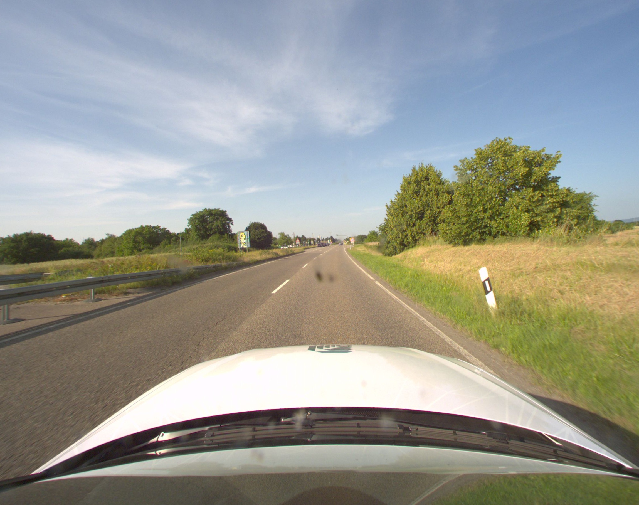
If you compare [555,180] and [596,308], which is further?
[555,180]

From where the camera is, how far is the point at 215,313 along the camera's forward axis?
6.01 metres

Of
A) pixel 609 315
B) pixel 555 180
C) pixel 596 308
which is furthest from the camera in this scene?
pixel 555 180

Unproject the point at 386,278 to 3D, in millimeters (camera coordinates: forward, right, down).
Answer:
(10695, 2690, 996)

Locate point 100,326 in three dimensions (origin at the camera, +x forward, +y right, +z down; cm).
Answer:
(530, -416, 138)

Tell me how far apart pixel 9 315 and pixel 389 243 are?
24.1 metres

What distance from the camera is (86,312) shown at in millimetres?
6471

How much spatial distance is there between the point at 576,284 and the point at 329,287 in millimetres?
6305

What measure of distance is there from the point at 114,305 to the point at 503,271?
10.6 meters

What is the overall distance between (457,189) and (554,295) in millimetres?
9341

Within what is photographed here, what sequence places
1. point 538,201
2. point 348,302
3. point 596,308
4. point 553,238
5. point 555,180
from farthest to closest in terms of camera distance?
point 555,180 → point 538,201 → point 553,238 → point 348,302 → point 596,308

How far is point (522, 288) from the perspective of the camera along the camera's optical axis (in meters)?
5.87

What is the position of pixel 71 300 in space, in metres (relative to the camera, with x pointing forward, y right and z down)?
(7.74, -6.88, 1.32)

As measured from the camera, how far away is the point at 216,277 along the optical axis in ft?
42.4

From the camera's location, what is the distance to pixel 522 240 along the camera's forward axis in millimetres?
10439

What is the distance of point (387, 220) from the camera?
27.4 metres

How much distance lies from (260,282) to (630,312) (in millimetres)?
9635

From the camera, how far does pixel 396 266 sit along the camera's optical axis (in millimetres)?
14375

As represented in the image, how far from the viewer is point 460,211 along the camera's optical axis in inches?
544

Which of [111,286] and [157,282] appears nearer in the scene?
[111,286]

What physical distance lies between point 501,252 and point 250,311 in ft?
27.2

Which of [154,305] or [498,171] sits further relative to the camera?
[498,171]

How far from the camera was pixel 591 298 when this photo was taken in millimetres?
4579
